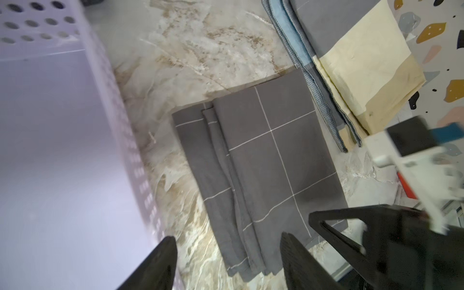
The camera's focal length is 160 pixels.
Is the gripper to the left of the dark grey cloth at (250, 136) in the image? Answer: Yep.
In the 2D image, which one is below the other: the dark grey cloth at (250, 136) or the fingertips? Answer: The fingertips.
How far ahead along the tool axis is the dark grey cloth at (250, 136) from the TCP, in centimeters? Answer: About 14.7 cm.
